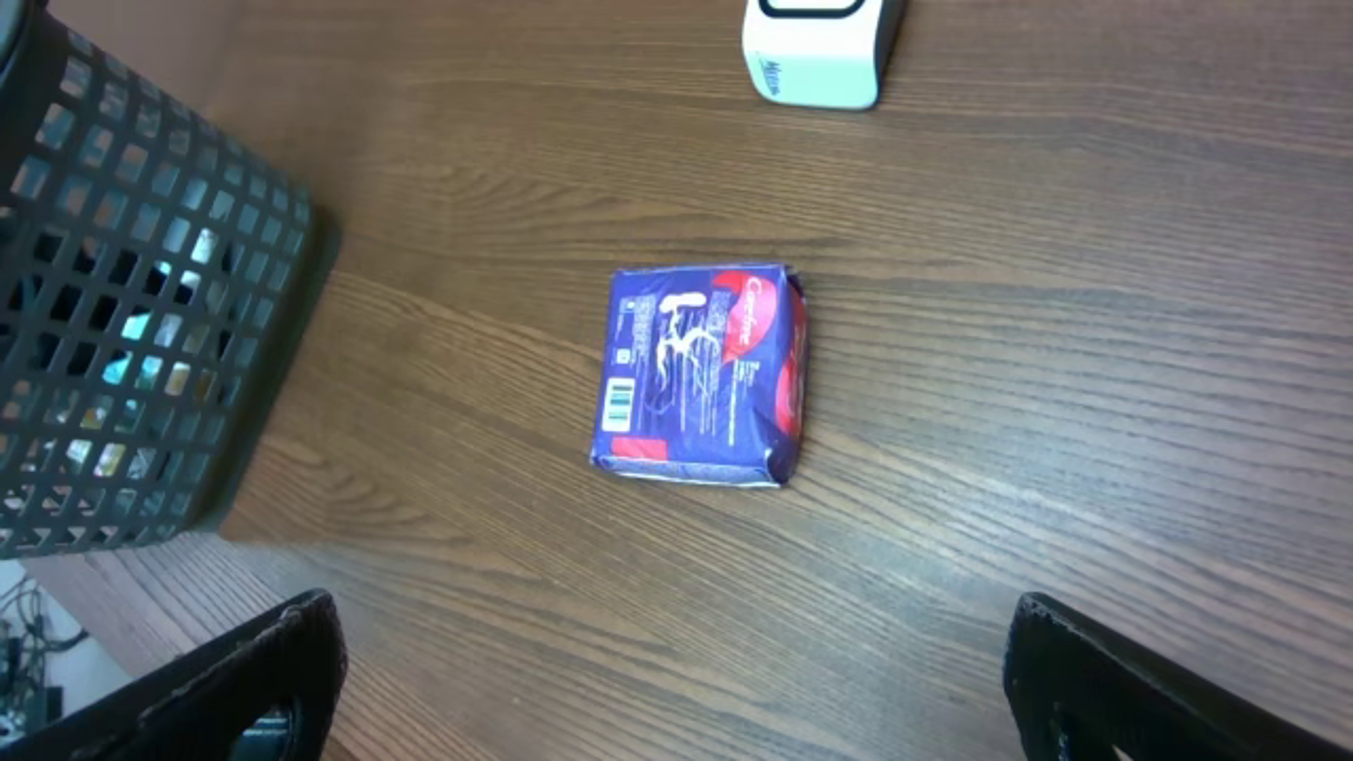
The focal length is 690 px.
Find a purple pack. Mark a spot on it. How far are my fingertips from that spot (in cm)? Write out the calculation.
Where the fingertips would meet: pixel (668, 628), depth ≈ 9.5 cm
Purple pack: pixel (707, 324), depth ≈ 40.4 cm
Ahead = object depth − fingertip depth = 40.4 − 9.5 = 30.9 cm
Right of the fingertips ≈ 2.2 cm
Down from the fingertips ≈ -6.6 cm
Distance = √(ahead² + right² + down²) = √(30.9² + 2.2² + (-6.6)²) = 31.7 cm
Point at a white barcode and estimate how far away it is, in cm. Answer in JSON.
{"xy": [618, 409], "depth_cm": 42.3}
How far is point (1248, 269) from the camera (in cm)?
35.0
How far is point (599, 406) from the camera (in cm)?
43.2
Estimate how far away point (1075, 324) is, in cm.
37.8
